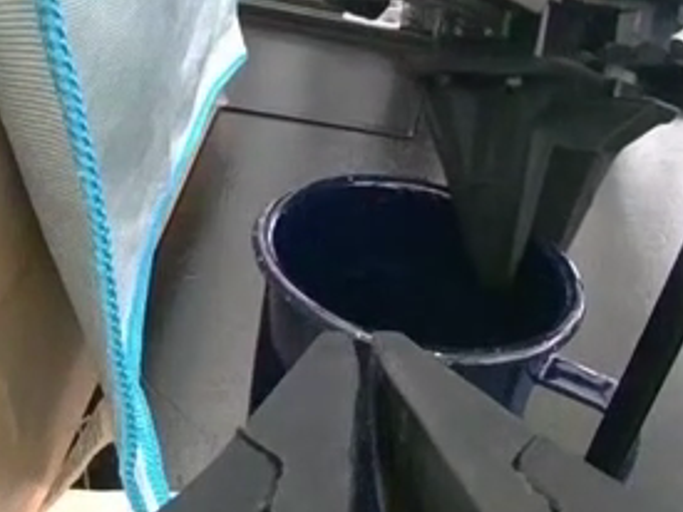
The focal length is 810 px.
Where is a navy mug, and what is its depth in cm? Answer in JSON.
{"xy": [361, 249], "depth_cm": 29.4}
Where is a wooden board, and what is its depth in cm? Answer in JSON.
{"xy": [6, 361], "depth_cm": 18.9}
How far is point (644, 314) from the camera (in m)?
0.399
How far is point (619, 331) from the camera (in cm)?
38.4
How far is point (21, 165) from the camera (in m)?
0.157
